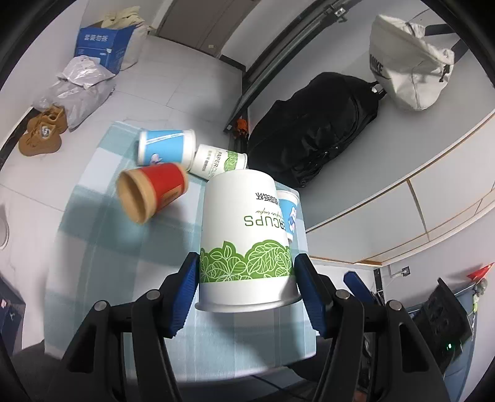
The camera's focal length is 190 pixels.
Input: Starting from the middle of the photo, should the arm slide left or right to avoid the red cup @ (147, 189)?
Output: Right
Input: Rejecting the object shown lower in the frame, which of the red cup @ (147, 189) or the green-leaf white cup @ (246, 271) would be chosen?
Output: The red cup
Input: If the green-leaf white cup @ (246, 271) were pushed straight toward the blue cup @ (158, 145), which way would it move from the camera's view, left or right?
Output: Left
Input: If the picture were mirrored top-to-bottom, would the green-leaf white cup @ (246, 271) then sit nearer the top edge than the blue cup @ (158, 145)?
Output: Yes
